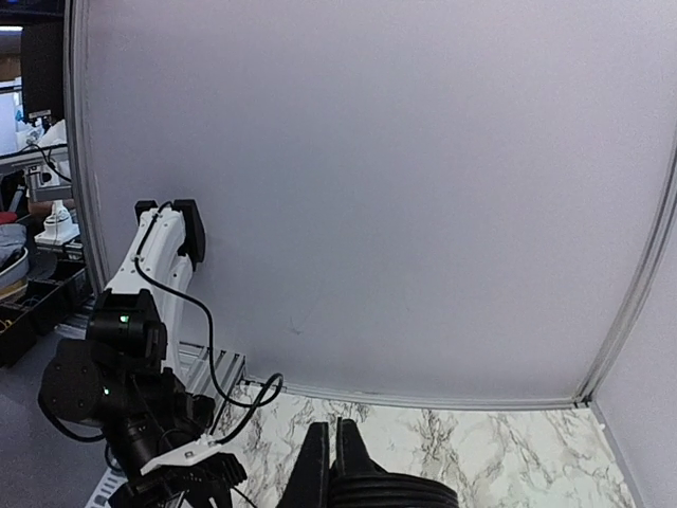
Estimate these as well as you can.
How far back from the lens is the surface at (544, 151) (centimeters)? 46.0 cm.
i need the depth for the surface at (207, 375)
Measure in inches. 24.5 in.
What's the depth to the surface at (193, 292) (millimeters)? 632 mm.
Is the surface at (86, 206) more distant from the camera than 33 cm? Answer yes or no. Yes.
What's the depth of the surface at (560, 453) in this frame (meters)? 0.470 m.
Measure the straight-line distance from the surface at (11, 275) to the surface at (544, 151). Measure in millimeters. 1571 mm.
